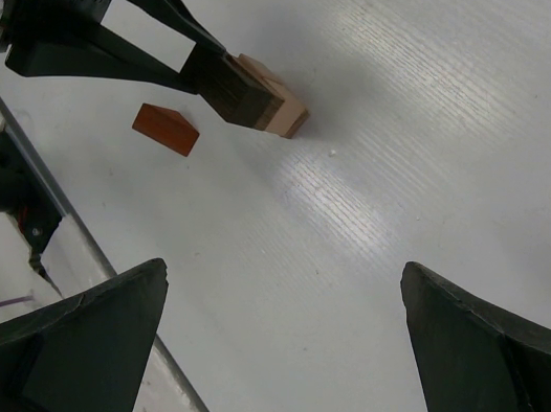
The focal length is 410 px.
<question>how long is the thing, the reddish-brown block at (164, 126)
Give it in inches. Answer in JSON.</question>
<answer>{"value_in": 2.3}</answer>
<question>Width of the reddish-brown block at (164, 126) please. Give it in inches. Answer in JSON.</question>
<answer>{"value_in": 1.4}</answer>
<question>Work out how far the reddish-brown block at (164, 126) is from the camera's viewpoint. Give it in inches. Answer in JSON.</question>
<answer>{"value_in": 15.6}</answer>
